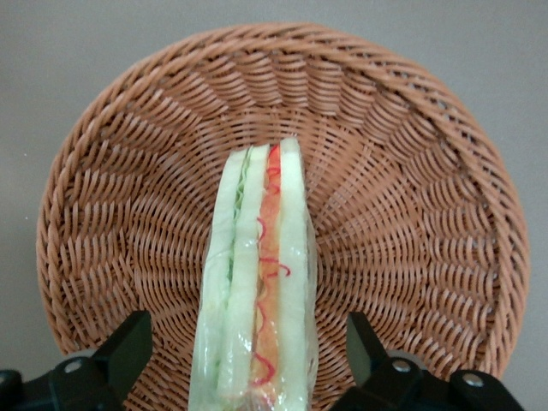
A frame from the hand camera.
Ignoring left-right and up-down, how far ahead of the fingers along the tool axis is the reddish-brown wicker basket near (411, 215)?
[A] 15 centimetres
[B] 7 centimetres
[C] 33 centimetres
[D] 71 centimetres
B
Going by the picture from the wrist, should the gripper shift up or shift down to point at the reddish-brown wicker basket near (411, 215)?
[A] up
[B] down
A
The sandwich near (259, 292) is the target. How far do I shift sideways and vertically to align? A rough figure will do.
0 centimetres right, 2 centimetres up
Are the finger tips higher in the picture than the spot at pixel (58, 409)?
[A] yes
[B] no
A
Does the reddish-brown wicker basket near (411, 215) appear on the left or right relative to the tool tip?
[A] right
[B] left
A
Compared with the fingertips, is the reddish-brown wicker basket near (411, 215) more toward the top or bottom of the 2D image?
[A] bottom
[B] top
B
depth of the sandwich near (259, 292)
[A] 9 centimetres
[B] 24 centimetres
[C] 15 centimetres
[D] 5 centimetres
C
